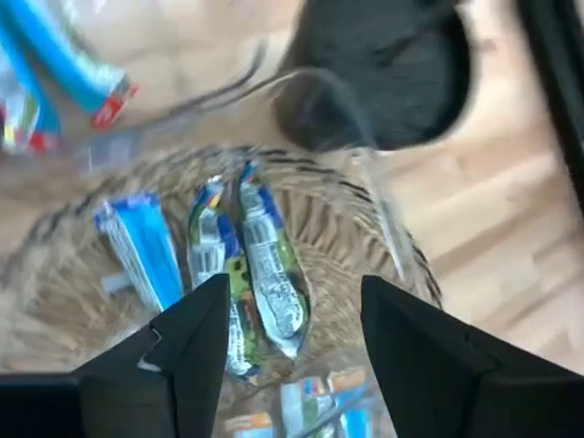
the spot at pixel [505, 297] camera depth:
0.39 m
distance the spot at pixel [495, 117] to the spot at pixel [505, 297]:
0.18 m
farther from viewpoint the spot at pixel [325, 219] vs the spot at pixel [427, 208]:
the spot at pixel [427, 208]
